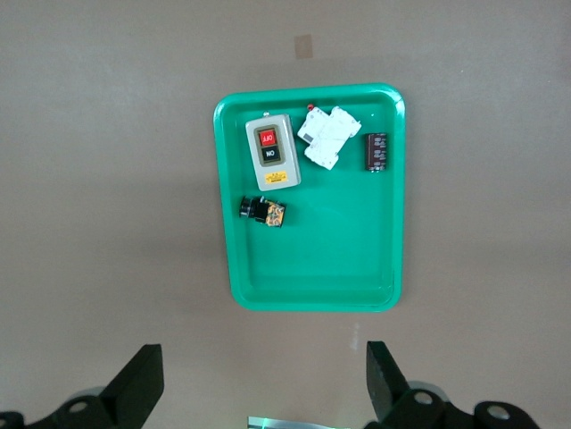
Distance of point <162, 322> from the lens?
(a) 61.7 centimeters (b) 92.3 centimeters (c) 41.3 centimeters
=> (a)
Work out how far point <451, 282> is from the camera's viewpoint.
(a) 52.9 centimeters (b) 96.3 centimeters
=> (a)
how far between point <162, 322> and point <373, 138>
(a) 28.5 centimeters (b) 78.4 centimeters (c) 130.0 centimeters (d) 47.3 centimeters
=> (d)
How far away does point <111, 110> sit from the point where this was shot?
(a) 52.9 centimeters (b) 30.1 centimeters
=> (a)
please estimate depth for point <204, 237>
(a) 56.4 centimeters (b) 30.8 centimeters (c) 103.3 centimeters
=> (a)
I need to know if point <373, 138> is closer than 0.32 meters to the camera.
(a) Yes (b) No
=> (b)
